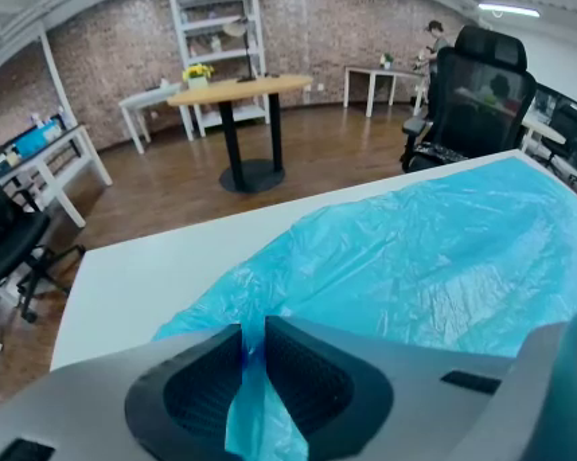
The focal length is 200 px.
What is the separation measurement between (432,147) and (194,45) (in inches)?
127.66

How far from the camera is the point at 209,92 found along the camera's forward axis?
978 mm

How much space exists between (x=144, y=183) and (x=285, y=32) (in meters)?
3.053

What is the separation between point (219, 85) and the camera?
1.183 meters

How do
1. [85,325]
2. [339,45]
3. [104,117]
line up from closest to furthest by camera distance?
[85,325] < [104,117] < [339,45]

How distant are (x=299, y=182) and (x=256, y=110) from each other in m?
1.882

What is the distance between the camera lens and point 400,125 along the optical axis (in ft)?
8.834

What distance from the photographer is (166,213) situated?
1.353 m

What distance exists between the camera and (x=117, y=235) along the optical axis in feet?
3.872

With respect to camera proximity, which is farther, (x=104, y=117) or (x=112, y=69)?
(x=104, y=117)

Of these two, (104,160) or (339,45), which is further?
(339,45)

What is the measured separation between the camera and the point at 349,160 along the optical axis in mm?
1865

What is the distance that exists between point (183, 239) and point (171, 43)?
3547 mm

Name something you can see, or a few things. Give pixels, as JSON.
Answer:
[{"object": "blue film", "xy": [460, 256]}]

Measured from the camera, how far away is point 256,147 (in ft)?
7.035

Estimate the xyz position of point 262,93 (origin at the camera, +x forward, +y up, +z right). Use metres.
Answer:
(0.882, 0.686, -0.108)

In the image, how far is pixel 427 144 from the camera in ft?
3.129

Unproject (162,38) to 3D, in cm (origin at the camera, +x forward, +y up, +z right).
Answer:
(179.8, 275.6, -168.2)
